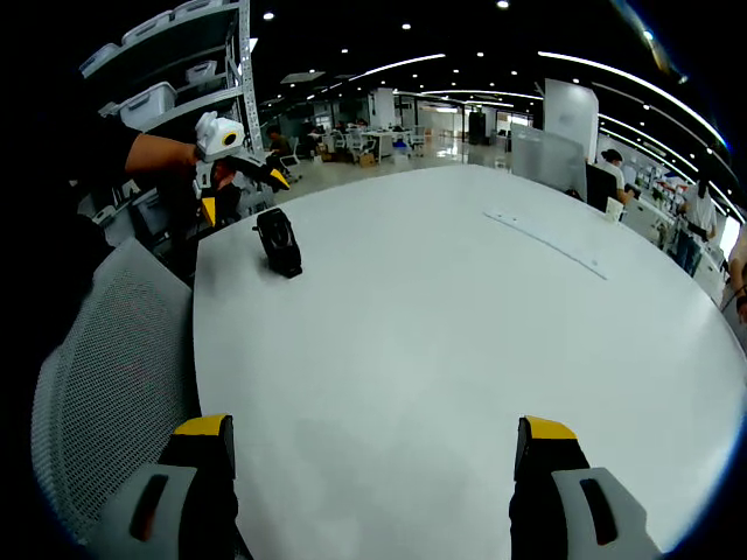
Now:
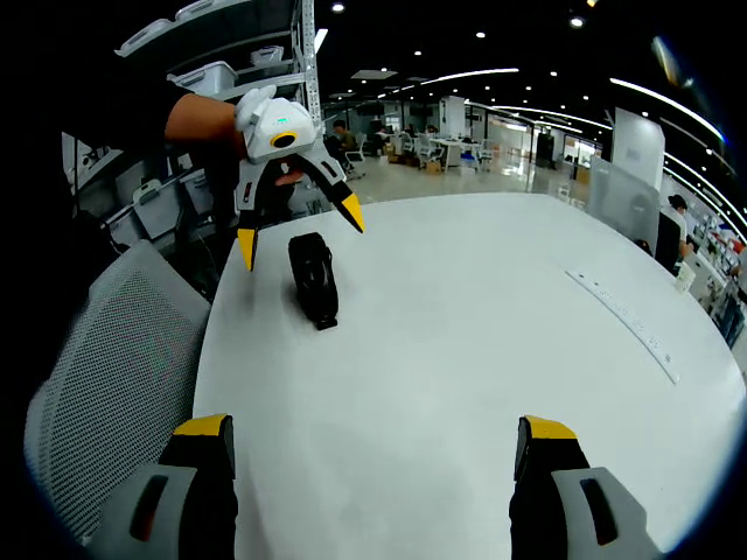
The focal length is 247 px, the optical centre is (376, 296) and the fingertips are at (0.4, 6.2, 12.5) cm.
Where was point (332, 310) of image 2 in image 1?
[298, 263]
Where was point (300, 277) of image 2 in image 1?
[269, 238]
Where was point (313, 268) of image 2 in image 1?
[279, 230]
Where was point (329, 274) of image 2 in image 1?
[292, 237]
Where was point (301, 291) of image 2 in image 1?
[271, 251]
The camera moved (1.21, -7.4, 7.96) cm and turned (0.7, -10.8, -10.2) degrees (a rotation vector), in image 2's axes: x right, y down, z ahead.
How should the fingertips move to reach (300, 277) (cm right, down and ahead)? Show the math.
Match in image 1: (269, 238)
Lens distortion: too large to triangulate
Depth ~ 26.6 cm
Right of the camera ~ -8.4 cm
Down from the camera ~ -2.2 cm
From the fingertips = (right, down, depth) - fingertips = (-8.4, -2.2, 26.6) - (0.4, 6.2, 12.5) = (-8.8, -8.4, 14.1) cm
Is that point where the fingertips would close? no
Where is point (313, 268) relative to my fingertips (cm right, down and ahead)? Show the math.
Match in image 1: (279, 230)
Lens distortion: too large to triangulate
Depth ~ 26.4 cm
Right of the camera ~ -6.9 cm
Down from the camera ~ -3.1 cm
From the fingertips = (right, down, depth) - fingertips = (-6.9, -3.1, 26.4) - (0.4, 6.2, 12.5) = (-7.3, -9.3, 13.9) cm
Is that point where the fingertips would close? no
